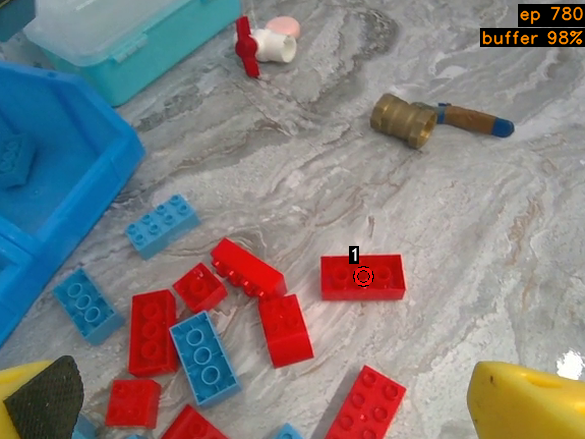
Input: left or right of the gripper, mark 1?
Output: Should be right.
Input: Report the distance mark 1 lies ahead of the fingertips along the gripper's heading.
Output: Looks like 20.2 cm.
